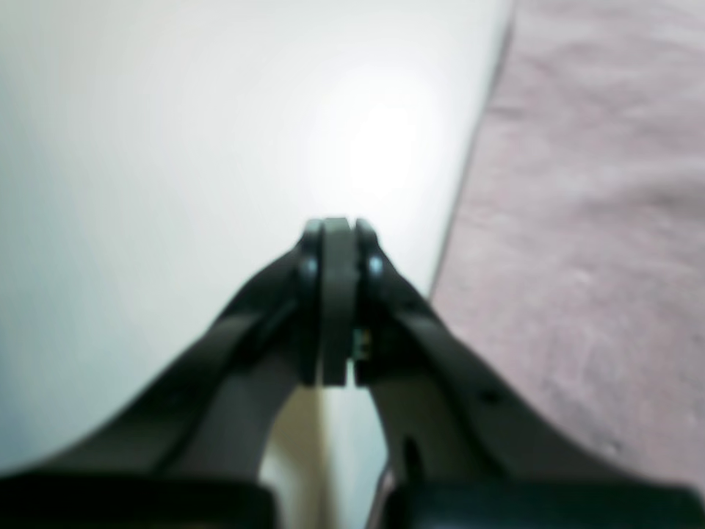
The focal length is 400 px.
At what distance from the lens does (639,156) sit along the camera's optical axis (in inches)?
7.00

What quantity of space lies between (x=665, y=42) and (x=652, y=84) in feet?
0.082

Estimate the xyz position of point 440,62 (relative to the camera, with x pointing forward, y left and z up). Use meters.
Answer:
(0.181, -0.039, 0.090)

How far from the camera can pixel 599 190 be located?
17.4 cm

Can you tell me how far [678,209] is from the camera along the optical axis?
0.573ft

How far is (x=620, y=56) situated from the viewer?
18.8 centimetres

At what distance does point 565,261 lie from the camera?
16.9cm

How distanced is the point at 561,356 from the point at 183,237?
0.157m

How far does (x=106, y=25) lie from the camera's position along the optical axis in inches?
6.75

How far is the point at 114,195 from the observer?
0.157 m

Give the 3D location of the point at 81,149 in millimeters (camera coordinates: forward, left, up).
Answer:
(159, 113, 48)

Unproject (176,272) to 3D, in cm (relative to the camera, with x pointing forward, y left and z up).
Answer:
(15.3, 6.9, -0.3)

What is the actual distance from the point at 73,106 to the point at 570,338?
0.227 meters

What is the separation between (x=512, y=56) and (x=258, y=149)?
0.121 meters

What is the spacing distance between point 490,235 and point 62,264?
0.561 feet

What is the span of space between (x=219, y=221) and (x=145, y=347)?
0.183 feet

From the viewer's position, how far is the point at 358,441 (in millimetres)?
147

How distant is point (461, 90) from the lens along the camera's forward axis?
0.586ft
